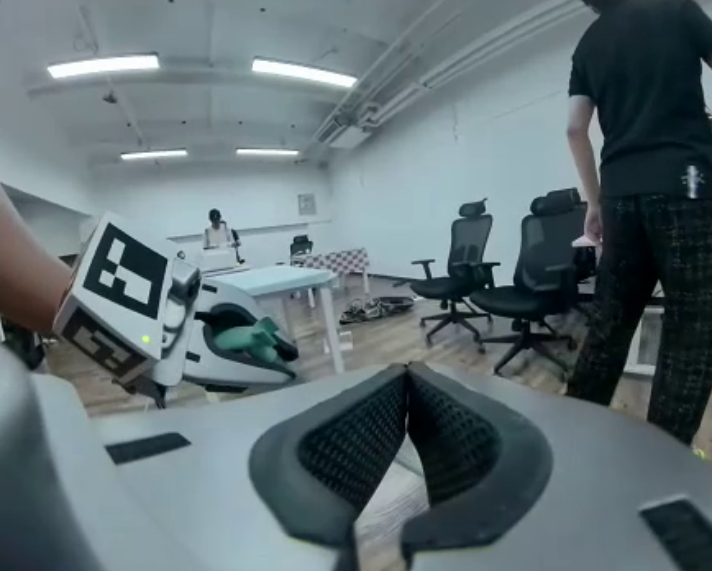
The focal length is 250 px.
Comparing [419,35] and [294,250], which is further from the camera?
[294,250]

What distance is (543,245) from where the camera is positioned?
1.38 m

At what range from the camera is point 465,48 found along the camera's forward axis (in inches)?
65.31

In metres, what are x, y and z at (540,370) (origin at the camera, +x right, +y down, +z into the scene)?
(1.060, 0.554, 1.223)

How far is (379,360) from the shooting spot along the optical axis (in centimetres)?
188.0

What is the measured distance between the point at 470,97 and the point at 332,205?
15.126ft

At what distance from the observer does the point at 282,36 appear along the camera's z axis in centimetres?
227.3

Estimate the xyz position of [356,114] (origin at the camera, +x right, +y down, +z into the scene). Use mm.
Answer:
(-93, -2920, 3682)

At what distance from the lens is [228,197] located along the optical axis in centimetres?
535.0

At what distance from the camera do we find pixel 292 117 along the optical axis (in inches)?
166.97

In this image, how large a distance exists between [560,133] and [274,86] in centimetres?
389.3

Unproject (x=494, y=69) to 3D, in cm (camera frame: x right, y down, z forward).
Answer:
(154.8, -252.9, 193.7)

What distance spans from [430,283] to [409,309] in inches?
33.82

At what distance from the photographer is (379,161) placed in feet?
14.24

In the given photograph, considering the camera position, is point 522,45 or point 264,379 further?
point 522,45

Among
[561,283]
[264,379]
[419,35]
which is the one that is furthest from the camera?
[419,35]

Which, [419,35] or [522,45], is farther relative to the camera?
[419,35]

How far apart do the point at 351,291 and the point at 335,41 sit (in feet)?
12.71

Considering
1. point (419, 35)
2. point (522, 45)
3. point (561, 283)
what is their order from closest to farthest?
point (561, 283), point (522, 45), point (419, 35)

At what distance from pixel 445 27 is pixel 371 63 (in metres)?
1.42

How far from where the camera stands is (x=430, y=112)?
3.00 m

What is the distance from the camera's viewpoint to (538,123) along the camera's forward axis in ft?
5.75

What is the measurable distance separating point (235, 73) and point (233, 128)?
1.81m
